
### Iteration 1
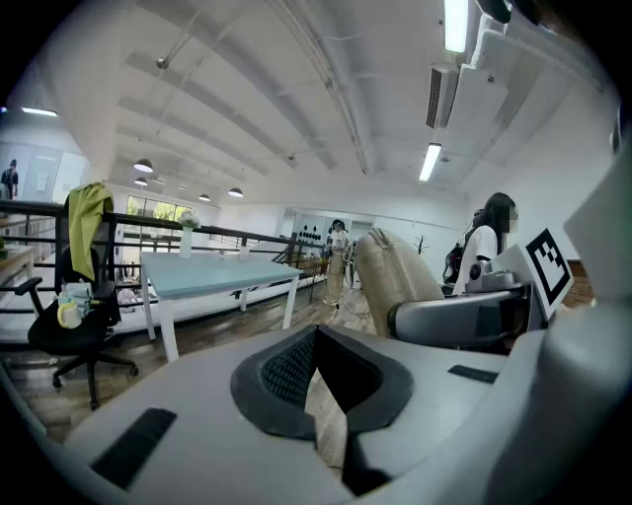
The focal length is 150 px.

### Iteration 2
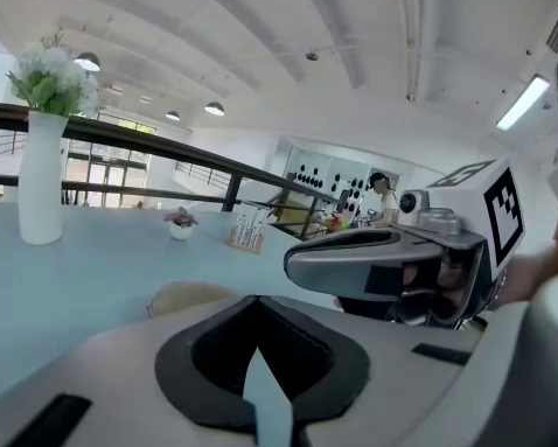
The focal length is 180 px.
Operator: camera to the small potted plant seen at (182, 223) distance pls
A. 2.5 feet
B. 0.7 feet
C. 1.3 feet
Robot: C
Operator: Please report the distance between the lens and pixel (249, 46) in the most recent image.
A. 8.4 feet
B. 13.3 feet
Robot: A
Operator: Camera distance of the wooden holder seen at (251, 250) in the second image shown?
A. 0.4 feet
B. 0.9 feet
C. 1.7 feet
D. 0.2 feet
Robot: C
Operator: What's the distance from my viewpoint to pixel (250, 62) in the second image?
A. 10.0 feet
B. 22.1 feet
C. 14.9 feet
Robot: A
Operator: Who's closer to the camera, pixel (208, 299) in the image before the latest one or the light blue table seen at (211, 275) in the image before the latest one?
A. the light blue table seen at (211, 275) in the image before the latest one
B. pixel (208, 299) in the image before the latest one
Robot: A
